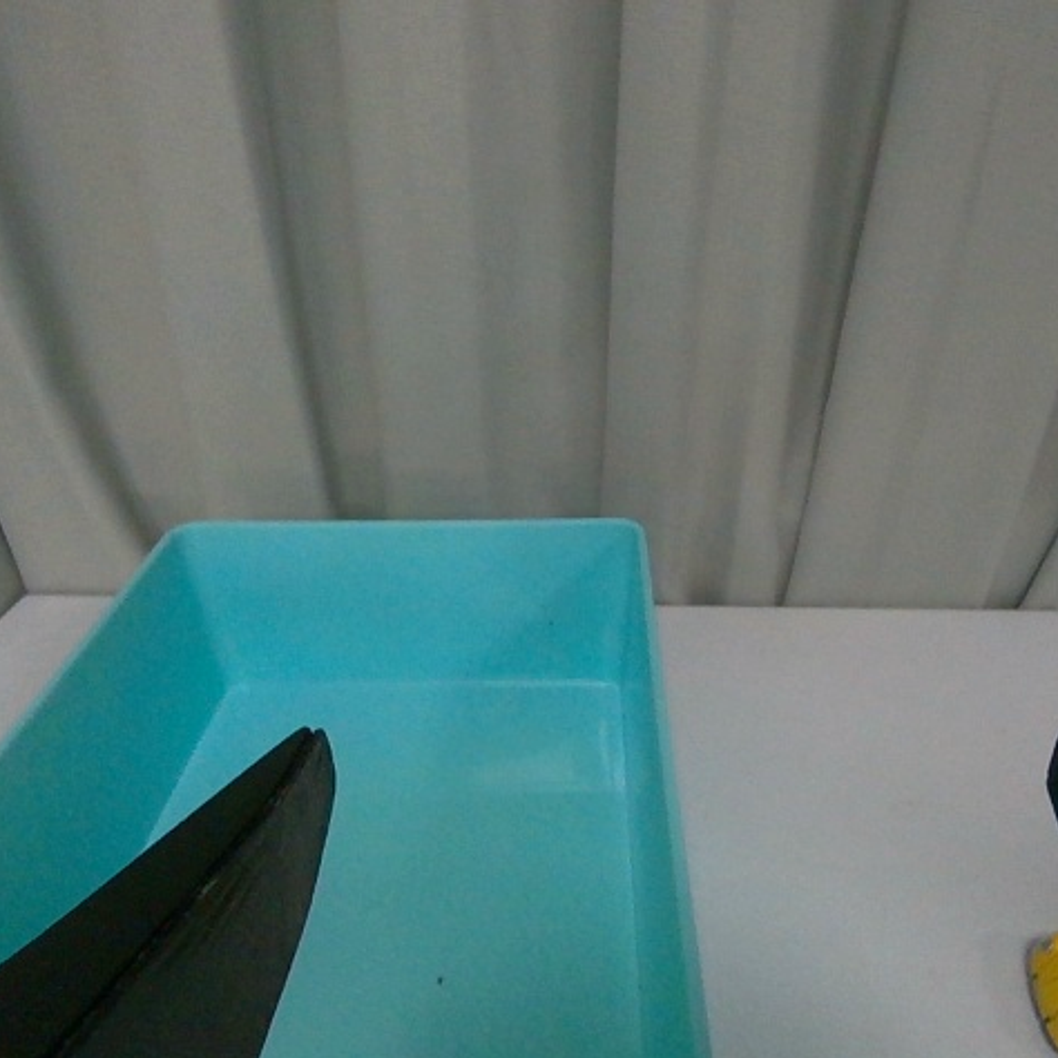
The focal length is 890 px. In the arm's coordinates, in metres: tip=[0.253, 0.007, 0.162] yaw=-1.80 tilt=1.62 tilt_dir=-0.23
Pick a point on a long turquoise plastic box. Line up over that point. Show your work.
Long turquoise plastic box: pixel (501, 925)
Where the gripper would land: below the image
Error right in the image ≈ -0.042 m
Error up in the image ≈ 0.175 m
Image right, in the arm's axes = (cos(yaw), sin(yaw)) = (cos(-1.80), sin(-1.80)) = (-0.227, -0.974)
Image up, in the arm's axes = (-sin(yaw), cos(yaw)) = (0.974, -0.227)
Move = error right * image right + error up * image up = -0.042 * (-0.227, -0.974) + 0.175 * (0.974, -0.227) = (0.180, 0.001) m
Target = tip + move = (0.253, 0.007) + (0.180, 0.001) = (0.433, 0.008) m
Distance to move = sqrt(0.180^2 + 0.001^2) = 0.180 m
Lined up already (within 0.02 m)? 0.180 >= 0.02, so no
